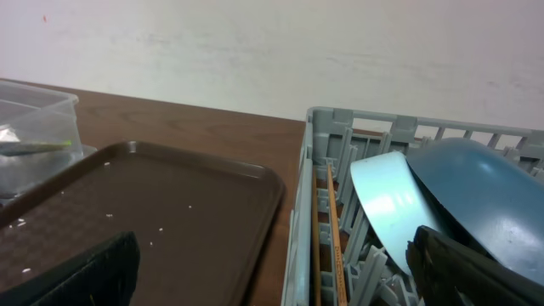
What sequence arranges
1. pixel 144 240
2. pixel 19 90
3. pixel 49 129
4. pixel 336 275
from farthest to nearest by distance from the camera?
pixel 19 90
pixel 49 129
pixel 144 240
pixel 336 275

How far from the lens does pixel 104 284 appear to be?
0.255ft

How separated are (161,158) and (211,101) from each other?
0.238 m

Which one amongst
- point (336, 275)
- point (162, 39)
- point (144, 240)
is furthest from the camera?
point (162, 39)

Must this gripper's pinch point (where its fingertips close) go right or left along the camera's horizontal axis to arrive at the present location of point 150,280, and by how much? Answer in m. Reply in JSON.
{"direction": "left", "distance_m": 0.114}

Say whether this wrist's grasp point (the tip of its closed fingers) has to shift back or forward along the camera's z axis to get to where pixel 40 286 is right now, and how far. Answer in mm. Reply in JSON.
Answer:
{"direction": "back", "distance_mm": 36}

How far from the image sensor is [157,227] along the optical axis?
32.0cm

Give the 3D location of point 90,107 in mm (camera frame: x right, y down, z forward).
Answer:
(-401, -99, 614)

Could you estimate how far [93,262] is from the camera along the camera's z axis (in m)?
0.072

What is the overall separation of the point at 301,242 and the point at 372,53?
45.6 centimetres

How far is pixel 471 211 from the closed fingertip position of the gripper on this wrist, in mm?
164

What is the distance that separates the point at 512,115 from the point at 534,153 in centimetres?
16.1

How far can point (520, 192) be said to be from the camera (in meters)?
0.182

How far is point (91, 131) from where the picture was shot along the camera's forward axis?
516mm

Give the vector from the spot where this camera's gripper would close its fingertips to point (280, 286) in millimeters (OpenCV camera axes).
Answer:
(11, 96, 170)

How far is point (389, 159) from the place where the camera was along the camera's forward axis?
0.260 meters

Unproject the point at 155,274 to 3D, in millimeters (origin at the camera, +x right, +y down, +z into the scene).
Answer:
(-111, 119, 268)

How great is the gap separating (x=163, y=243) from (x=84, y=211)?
0.120 m

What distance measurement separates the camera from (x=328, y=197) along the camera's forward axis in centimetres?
36.3

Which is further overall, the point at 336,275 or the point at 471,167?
the point at 336,275

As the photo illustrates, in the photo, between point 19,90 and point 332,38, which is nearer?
point 19,90

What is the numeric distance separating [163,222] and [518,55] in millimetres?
635

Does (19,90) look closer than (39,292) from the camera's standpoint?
No

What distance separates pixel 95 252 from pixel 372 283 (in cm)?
19.7

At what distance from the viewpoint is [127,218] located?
12.92 inches

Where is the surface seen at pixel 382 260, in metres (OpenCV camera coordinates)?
(0.081, 0.077, 0.195)

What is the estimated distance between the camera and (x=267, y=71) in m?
0.586
